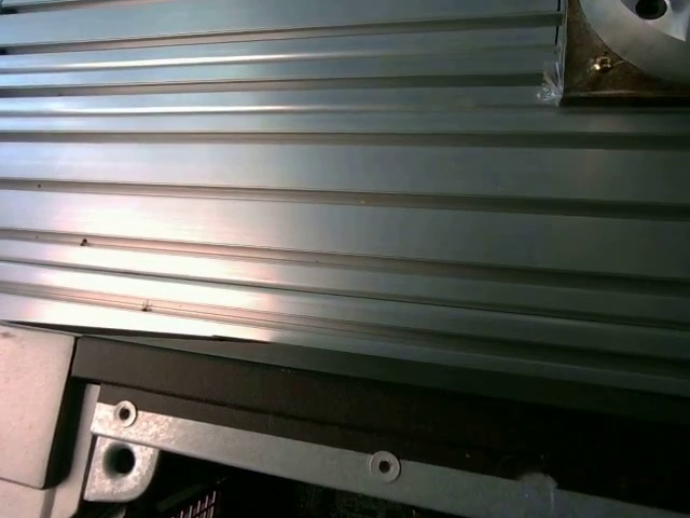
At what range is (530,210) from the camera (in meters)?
0.237

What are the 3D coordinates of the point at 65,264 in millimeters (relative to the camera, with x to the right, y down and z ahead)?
(-199, 1, 302)

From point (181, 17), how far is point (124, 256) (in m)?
0.179

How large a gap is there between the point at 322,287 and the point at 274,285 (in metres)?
0.031

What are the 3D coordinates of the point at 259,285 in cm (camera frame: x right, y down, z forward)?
(-5.4, 1.4, 26.9)

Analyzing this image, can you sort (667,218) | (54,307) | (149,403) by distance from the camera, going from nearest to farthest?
(149,403) → (667,218) → (54,307)

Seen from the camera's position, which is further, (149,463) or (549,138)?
(549,138)

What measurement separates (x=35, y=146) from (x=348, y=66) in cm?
24.6

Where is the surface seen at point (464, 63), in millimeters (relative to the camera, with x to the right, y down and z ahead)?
(72, -121, 258)

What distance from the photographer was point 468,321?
240 millimetres

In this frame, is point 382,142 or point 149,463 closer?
point 149,463

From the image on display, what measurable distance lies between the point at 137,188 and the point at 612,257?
0.987ft

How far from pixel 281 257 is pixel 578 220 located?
171 millimetres

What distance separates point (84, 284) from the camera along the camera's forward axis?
297mm

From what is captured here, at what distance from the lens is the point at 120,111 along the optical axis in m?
0.311

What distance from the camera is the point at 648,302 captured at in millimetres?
222

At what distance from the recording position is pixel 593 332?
0.226m

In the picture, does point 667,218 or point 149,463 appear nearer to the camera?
point 149,463

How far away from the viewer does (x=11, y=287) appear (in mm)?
307

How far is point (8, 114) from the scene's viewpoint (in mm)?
334

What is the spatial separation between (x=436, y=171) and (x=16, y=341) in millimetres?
217

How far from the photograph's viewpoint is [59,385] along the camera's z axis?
85 millimetres

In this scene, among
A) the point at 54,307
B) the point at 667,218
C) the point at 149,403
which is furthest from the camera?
the point at 54,307
